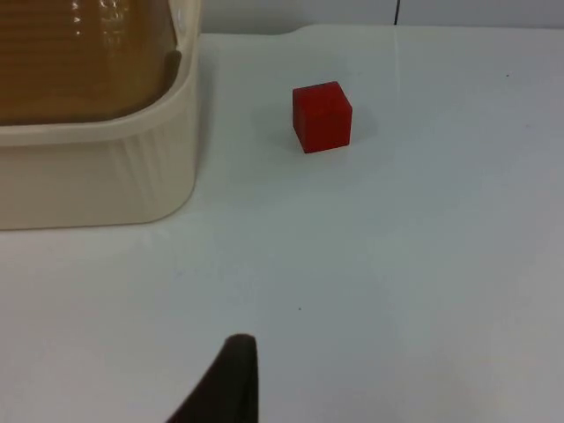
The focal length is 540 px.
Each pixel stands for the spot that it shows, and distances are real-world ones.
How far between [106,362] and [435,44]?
544 millimetres

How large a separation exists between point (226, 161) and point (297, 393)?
258 millimetres

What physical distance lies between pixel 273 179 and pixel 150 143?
0.146m

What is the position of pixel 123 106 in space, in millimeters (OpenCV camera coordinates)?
(-116, -89, 399)

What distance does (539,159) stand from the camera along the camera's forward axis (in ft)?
1.786

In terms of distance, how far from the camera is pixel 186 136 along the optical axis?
46.3 cm

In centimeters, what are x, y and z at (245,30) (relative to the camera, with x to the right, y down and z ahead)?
(-4.9, -27.0, 74.1)

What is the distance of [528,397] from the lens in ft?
1.262

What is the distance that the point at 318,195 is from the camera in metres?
0.518

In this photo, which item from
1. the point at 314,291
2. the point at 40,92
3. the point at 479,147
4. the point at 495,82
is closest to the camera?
the point at 40,92

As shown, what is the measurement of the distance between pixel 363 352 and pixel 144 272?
0.197 metres

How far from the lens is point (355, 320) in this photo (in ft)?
1.404

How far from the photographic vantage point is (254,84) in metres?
0.640

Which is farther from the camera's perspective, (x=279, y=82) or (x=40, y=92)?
(x=279, y=82)

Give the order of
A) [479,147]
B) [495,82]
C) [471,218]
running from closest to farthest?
[471,218] < [479,147] < [495,82]

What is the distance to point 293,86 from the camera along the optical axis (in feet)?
2.084

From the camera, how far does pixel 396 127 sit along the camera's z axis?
582 millimetres

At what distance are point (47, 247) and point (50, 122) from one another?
0.138 meters

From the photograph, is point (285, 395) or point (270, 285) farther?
point (270, 285)

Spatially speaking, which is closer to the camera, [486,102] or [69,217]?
[69,217]

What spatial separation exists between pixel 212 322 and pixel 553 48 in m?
0.551

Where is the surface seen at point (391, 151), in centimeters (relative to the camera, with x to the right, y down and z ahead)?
(11.5, -7.9, 55.7)

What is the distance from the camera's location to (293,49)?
686 millimetres
